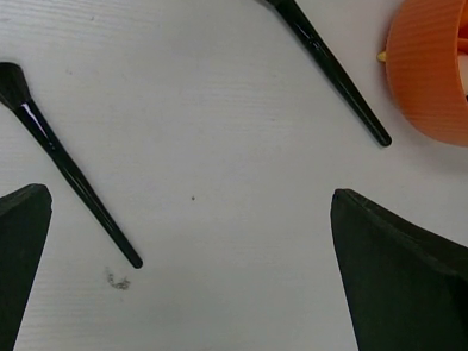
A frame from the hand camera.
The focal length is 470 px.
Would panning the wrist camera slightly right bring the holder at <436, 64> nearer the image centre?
Yes.
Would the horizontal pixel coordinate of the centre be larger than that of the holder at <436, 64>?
No.
